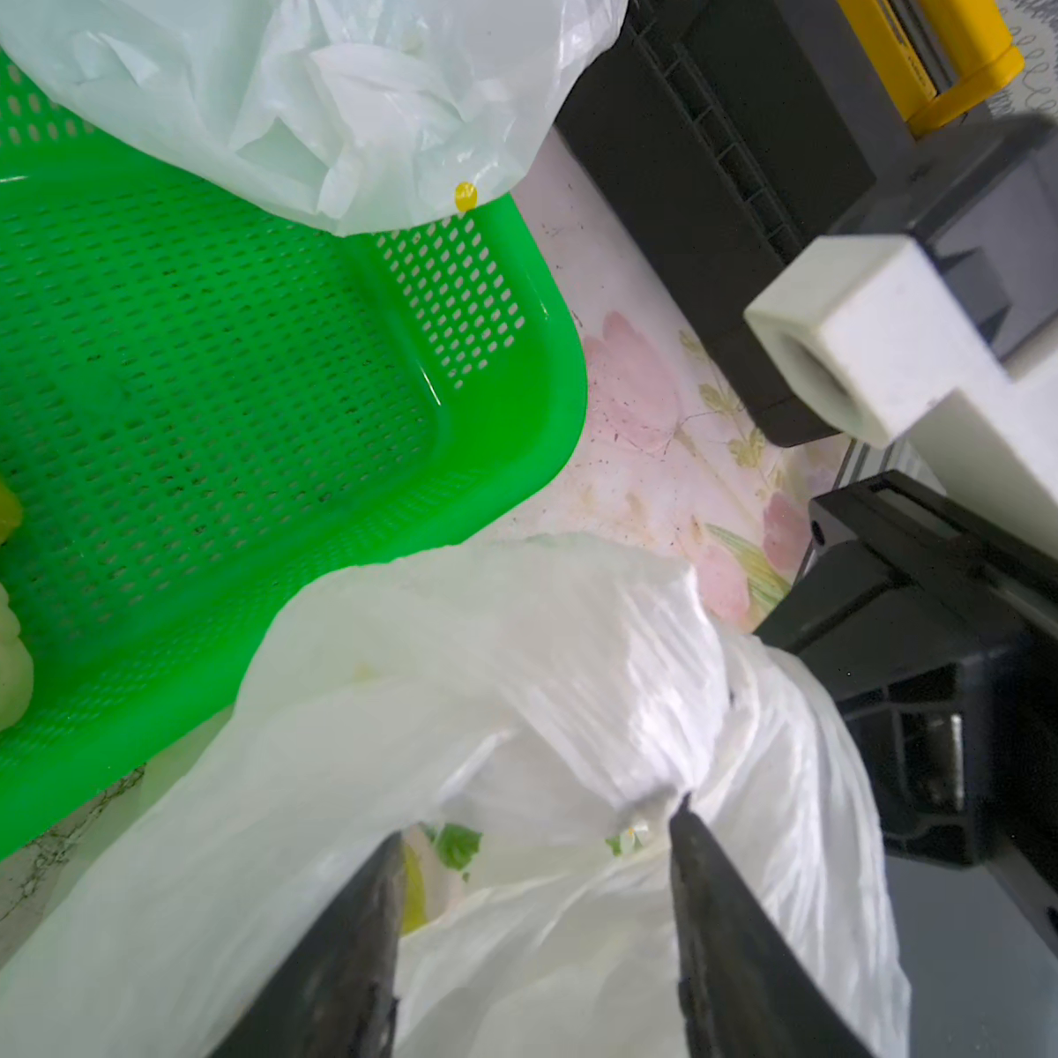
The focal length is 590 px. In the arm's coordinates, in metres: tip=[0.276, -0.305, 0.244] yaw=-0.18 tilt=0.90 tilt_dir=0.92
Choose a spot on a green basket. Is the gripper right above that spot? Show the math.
Green basket: at (260, 402)
Spot straight below the gripper: (304, 759)
Offset right in the image ~ -0.041 m
Offset up in the image ~ 0.161 m
Image right, in the arm's axes = (cos(yaw), sin(yaw)) = (cos(-0.18), sin(-0.18)) = (0.984, -0.179)
Image up, in the arm's axes = (-sin(yaw), cos(yaw)) = (0.179, 0.984)
Move = offset right * image right + offset up * image up = -0.041 * (0.984, -0.179) + 0.161 * (0.179, 0.984) = (-0.012, 0.166) m
New position = tip + move = (0.276, -0.305) + (-0.012, 0.166) = (0.264, -0.139) m
Length of the move = sqrt((-0.012)**2 + 0.166**2) = 0.166 m
Lined up (within 0.02 m)? 0.166 >= 0.02, so no
